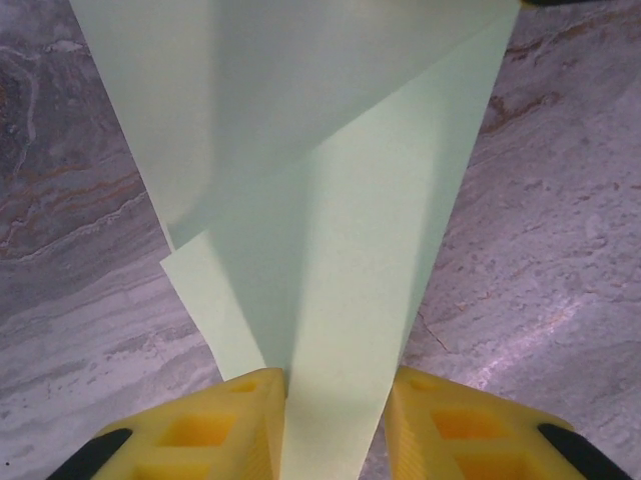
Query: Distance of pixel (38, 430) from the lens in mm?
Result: 115 mm
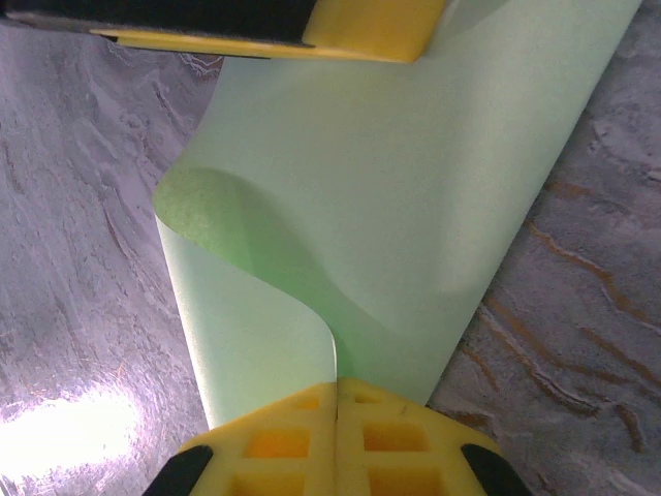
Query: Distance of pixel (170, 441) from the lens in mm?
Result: 145 mm
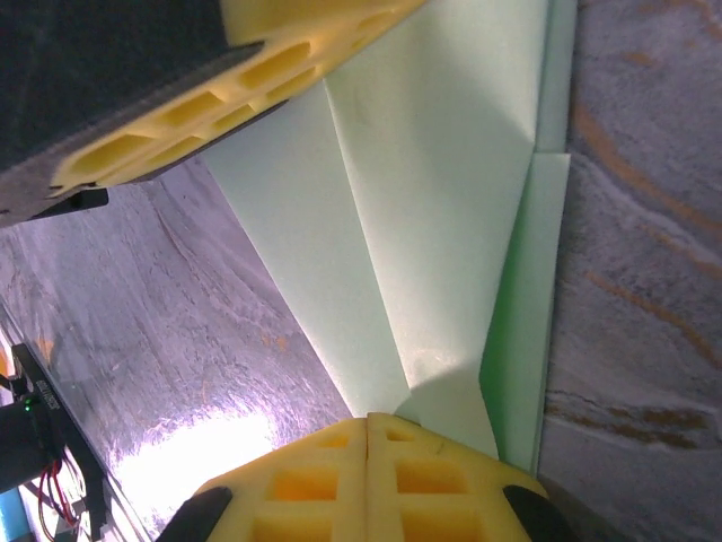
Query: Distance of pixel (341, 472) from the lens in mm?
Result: 69 mm
